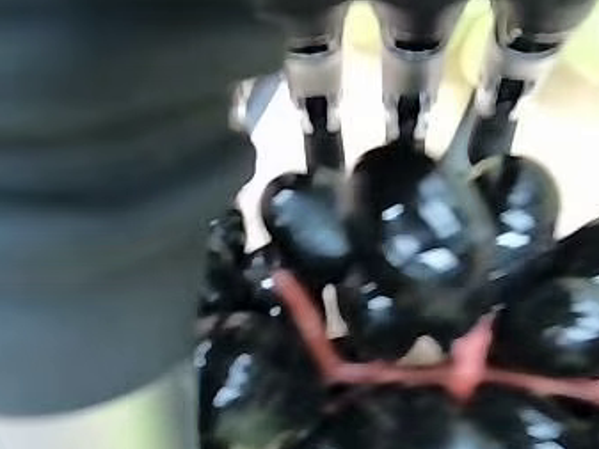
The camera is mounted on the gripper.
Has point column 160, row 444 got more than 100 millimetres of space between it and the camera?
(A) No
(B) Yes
(A)
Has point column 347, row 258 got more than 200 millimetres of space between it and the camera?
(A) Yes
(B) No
(B)
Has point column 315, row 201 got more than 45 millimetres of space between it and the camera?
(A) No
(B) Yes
(B)
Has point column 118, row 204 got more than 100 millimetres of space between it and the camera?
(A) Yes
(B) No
(B)
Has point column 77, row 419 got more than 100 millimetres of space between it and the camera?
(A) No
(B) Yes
(A)
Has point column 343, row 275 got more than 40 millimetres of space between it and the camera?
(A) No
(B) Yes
(B)
